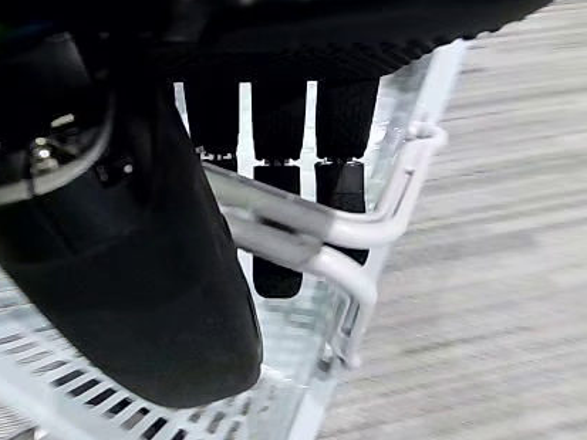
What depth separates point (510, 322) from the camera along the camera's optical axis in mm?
702

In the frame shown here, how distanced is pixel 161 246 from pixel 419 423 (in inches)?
25.80

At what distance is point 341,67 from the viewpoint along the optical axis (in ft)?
0.242

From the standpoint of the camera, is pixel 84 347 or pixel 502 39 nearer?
pixel 84 347

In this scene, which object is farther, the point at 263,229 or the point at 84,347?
the point at 263,229

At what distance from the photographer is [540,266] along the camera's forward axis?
2.449 ft

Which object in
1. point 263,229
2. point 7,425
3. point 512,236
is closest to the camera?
point 263,229

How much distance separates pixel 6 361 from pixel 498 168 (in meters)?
0.799

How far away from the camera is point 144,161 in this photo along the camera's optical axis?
61 millimetres

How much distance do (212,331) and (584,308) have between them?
2.632ft

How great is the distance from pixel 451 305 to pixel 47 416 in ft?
1.947

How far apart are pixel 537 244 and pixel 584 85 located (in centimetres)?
38.2

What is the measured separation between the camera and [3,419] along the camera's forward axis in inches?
21.34

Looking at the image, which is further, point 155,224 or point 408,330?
point 408,330

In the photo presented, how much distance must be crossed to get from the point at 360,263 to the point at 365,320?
2.3cm

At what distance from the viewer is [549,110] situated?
87.8 centimetres

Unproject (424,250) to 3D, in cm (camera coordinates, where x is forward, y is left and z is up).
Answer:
(72.9, -21.1, -4.9)

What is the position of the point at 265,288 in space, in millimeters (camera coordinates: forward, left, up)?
(136, 9, -22)

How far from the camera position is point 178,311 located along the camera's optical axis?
0.081 meters

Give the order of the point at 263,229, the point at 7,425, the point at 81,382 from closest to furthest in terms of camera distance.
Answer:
the point at 263,229 < the point at 81,382 < the point at 7,425

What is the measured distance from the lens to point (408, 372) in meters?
0.651

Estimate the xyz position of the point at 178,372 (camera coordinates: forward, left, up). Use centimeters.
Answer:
(9.6, 2.7, -3.5)

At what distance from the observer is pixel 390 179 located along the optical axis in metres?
0.155
